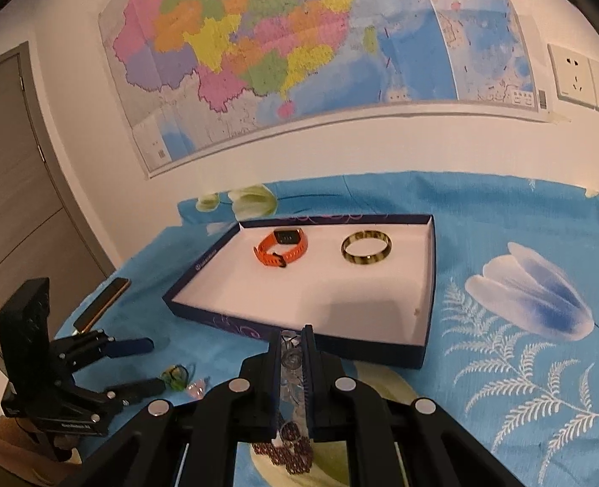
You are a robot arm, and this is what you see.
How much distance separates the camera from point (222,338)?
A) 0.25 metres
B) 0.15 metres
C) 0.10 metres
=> A
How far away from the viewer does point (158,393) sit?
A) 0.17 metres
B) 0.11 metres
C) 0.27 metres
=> A
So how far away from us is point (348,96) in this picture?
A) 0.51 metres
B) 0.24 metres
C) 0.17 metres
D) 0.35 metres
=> D
